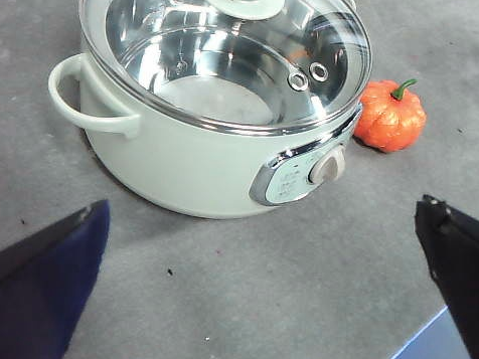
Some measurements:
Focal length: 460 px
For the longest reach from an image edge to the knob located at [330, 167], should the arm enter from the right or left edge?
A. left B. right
A. left
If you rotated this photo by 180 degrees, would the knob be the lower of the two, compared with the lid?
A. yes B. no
B. no
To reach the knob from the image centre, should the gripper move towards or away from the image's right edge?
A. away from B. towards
B. towards
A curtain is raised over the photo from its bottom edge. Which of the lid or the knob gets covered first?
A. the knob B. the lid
A. the knob
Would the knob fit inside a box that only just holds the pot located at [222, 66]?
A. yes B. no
A. yes
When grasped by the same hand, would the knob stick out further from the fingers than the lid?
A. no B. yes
A. no
